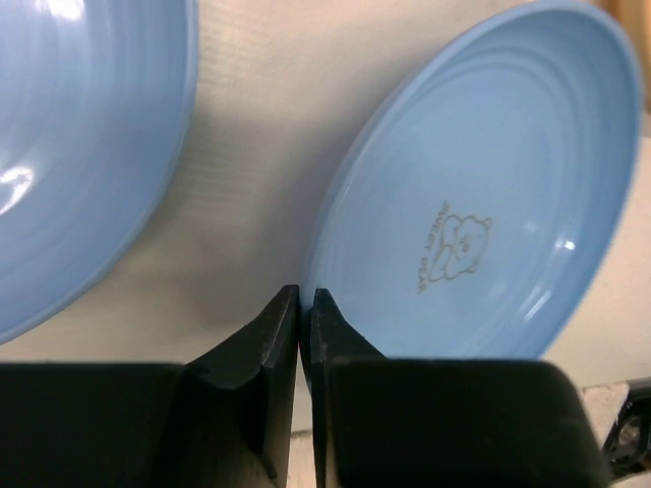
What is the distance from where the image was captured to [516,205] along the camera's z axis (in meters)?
0.18

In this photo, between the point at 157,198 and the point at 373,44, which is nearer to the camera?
the point at 157,198

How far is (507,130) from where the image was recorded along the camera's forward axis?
16.3cm

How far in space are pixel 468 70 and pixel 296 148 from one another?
7.1 cm

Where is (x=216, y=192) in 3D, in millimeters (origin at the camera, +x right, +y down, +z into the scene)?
(-42, -23, 157)

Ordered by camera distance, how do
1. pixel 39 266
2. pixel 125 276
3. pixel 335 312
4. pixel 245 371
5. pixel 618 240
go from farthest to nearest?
1. pixel 618 240
2. pixel 125 276
3. pixel 39 266
4. pixel 335 312
5. pixel 245 371

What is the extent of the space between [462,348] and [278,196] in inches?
4.79

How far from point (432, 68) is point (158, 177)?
9.8cm

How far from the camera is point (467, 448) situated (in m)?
0.03

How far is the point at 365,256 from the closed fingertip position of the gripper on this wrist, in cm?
2.8

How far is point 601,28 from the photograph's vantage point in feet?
0.48

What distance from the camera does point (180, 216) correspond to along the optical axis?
155mm

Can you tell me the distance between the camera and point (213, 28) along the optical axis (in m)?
0.14

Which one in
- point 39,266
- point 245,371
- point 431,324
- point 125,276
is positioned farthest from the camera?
point 431,324

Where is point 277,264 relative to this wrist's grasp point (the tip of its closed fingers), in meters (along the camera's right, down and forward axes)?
(-0.014, -0.011, 0.028)

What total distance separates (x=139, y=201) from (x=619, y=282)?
318 mm

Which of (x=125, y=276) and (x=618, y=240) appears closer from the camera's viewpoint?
(x=125, y=276)

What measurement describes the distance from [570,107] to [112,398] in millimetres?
199

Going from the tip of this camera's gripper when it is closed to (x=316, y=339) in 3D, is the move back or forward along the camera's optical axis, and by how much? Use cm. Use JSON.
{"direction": "back", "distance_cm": 5.3}

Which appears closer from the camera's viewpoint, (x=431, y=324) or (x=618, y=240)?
(x=431, y=324)

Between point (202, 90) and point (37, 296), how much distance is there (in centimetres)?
9.0

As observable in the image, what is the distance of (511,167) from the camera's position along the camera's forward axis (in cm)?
17.4

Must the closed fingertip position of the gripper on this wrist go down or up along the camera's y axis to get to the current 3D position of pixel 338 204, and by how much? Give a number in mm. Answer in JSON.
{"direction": "up", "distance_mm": 33}

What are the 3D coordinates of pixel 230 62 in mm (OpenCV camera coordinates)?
(-33, -68, 144)

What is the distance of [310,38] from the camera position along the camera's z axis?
0.15 metres

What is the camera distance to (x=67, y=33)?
12.3cm

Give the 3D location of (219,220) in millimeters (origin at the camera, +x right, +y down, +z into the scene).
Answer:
(-41, -12, 161)
